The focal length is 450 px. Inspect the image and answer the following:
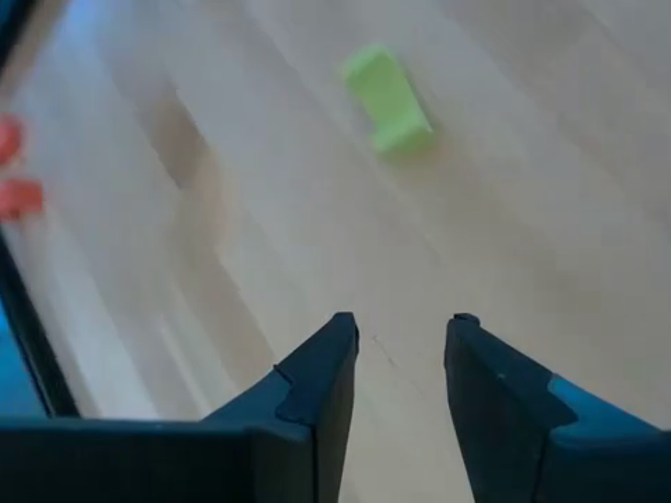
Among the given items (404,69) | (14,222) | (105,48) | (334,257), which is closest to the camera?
(404,69)

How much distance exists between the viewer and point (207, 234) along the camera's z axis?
373 mm

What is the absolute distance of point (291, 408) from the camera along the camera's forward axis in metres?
0.06

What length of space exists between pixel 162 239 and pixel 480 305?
0.28m

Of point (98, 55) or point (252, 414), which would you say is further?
point (98, 55)

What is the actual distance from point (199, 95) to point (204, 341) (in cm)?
20.2

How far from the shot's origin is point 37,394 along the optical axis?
47.1 cm

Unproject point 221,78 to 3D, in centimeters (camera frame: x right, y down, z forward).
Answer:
(-9.0, -13.7, 36.4)

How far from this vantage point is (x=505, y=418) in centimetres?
6.8

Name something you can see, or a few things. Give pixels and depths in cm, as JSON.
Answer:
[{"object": "green block", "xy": [387, 102], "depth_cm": 28.0}]

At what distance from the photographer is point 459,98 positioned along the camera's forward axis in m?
0.26

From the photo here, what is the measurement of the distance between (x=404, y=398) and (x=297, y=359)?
0.22 meters

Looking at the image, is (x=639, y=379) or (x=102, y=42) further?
(x=102, y=42)

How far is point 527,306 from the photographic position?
0.788ft

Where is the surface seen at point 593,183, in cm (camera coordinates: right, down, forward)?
(13.1, -3.5, 22.3)

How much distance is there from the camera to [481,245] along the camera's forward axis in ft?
0.83

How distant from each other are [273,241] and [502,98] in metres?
0.18

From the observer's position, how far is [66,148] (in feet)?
1.59
